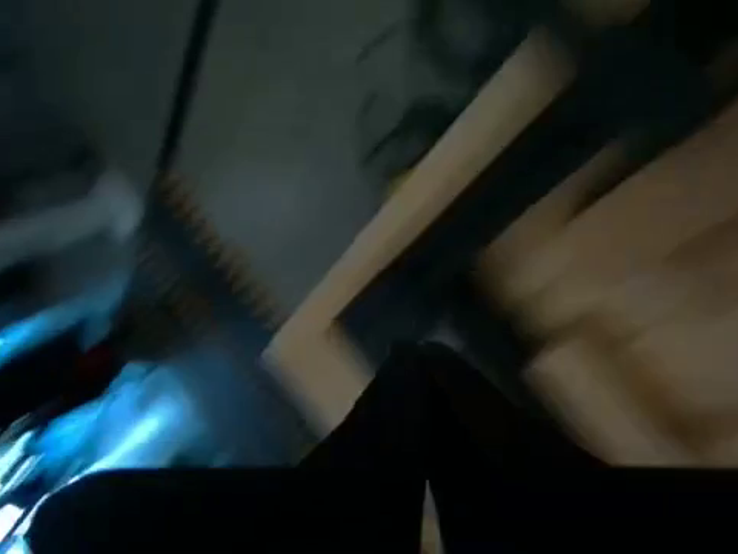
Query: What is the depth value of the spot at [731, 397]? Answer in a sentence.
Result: The spot at [731, 397] sits about 0.5 feet away.
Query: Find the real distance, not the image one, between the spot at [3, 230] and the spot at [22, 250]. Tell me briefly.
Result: 0.3 feet or so.
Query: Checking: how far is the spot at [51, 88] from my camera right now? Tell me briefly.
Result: Around 7.4 feet.
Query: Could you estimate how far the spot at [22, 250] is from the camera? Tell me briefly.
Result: 7.2 feet or so.
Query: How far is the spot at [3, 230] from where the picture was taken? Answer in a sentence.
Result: The depth is 7.0 feet.
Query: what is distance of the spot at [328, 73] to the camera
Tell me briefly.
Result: About 4.1 feet from the camera.
